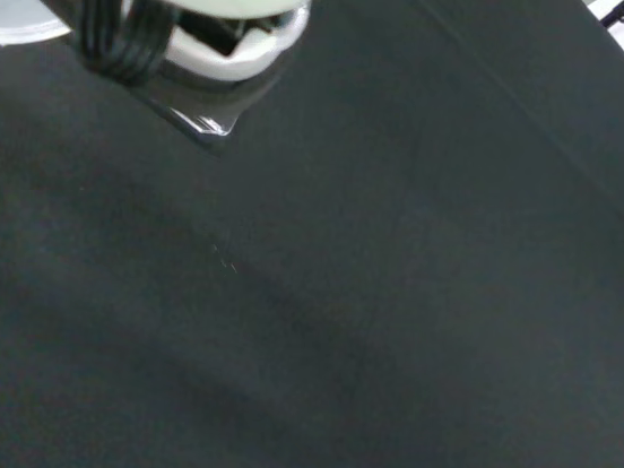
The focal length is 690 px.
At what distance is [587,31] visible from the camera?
88.8 centimetres

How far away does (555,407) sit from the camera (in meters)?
0.525

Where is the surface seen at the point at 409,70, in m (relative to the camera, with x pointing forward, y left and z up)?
(0.576, -0.081, 0.136)

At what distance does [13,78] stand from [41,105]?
0.057 ft

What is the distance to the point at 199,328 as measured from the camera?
35.2 cm

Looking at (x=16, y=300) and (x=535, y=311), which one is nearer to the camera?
(x=16, y=300)

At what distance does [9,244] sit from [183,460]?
4.88 inches

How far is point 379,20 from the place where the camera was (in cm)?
57.4

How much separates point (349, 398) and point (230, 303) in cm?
9.2

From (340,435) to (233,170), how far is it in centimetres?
16.4

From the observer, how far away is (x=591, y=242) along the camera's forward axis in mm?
671

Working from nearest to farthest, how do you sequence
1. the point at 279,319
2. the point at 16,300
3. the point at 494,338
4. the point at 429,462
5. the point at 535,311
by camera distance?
the point at 16,300, the point at 279,319, the point at 429,462, the point at 494,338, the point at 535,311

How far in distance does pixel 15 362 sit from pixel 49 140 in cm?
11.0

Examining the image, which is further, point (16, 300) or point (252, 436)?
point (252, 436)

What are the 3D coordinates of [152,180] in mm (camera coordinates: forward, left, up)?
(368, 84, 28)

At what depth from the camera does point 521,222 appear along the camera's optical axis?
59.8 cm

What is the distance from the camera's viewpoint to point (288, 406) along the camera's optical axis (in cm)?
36.8

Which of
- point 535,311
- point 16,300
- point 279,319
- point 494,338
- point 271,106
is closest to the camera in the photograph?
point 16,300

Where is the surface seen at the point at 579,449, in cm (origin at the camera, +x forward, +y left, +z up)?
(52.4, -20.4, -16.5)

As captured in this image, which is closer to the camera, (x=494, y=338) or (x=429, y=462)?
(x=429, y=462)

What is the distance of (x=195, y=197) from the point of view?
0.382 meters

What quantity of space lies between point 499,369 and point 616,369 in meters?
0.173

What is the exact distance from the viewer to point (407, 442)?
1.355ft
